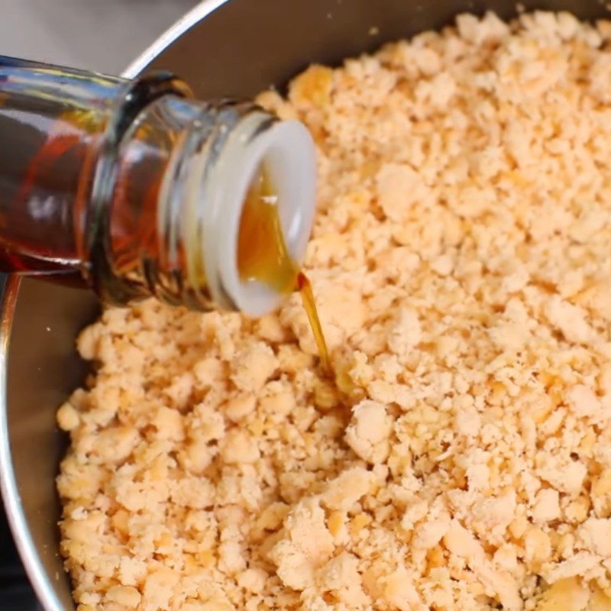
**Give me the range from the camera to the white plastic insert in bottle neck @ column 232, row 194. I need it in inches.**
6.7

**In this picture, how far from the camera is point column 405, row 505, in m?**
0.198

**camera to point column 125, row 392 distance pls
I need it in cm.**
21.6

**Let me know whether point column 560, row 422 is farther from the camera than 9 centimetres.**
Yes

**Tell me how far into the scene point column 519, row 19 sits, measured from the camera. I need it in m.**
0.241

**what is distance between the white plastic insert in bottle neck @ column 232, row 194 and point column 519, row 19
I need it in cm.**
9.4

